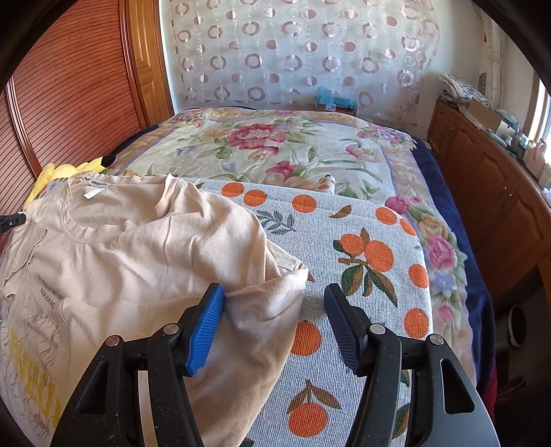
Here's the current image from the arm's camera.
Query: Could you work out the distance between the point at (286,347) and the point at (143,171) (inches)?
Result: about 30.0 inches
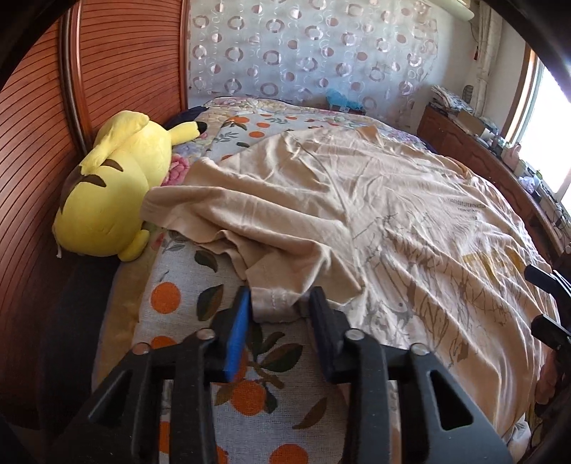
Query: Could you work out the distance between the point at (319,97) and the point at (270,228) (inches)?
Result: about 76.7 inches
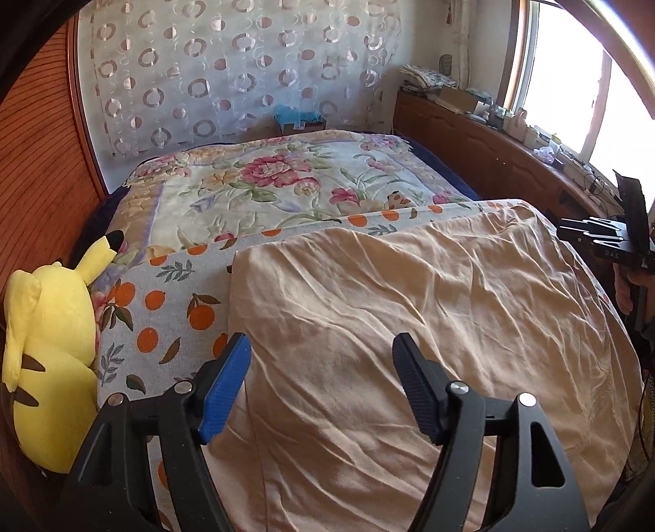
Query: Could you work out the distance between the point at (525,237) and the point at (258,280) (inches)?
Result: about 12.3 inches
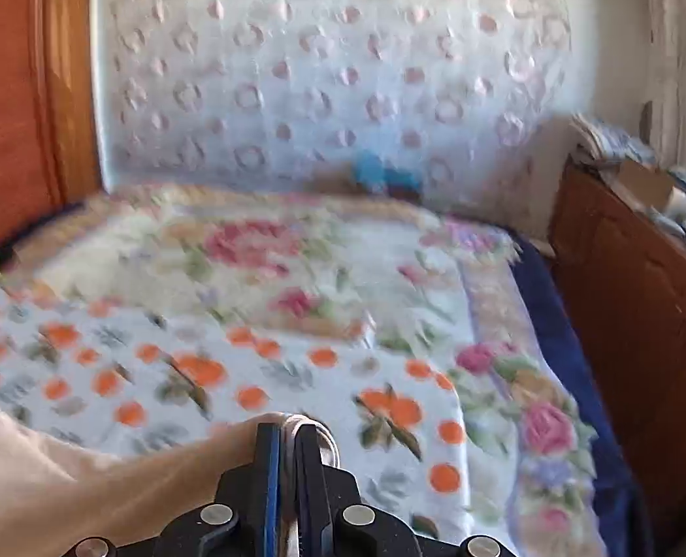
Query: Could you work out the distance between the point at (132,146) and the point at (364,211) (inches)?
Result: about 56.7 inches
